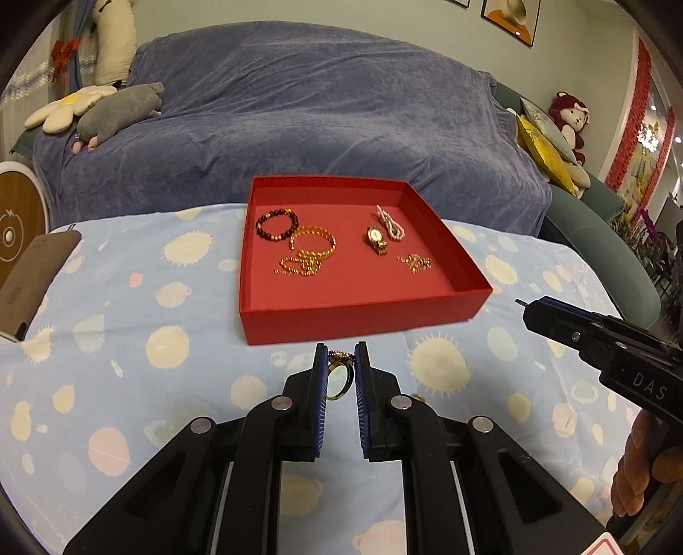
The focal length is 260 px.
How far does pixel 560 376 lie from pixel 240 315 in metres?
0.366

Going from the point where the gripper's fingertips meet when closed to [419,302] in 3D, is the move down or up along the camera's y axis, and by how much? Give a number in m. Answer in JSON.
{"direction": "up", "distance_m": 0.022}

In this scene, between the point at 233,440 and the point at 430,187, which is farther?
the point at 430,187

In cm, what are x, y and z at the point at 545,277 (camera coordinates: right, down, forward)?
(36.8, -1.7, 37.8)

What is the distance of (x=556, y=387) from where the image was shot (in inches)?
8.84

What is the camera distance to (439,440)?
6.0 cm

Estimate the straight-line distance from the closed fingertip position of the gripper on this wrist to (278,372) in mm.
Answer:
96

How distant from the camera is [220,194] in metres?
0.706

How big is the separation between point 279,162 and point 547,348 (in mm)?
762

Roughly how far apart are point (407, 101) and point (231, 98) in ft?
2.566

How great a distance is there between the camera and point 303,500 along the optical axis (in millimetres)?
137

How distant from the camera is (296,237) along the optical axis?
0.331 meters

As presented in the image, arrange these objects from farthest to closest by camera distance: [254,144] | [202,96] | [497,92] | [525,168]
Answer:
1. [497,92]
2. [525,168]
3. [202,96]
4. [254,144]

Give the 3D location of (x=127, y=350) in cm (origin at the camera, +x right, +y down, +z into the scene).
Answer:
(-19.8, 5.9, 17.9)

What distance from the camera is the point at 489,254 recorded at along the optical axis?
387 mm

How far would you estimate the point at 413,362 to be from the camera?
9.11 inches

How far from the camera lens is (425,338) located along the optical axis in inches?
9.89

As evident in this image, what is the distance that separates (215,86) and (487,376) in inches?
52.16

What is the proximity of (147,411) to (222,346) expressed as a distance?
0.091 m

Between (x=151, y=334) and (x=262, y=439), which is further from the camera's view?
(x=151, y=334)

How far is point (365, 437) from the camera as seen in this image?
7.1cm

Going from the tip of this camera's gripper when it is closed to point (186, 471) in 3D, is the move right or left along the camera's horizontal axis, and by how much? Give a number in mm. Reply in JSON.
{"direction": "left", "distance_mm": 40}

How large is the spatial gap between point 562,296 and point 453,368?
0.318 meters

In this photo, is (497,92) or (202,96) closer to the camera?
(202,96)

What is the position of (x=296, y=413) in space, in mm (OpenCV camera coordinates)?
(-15, 40, 77)

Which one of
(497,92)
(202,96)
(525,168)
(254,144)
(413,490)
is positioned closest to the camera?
(413,490)

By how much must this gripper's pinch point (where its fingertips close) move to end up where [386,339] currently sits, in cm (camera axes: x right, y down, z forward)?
(4.1, 1.4, 11.4)
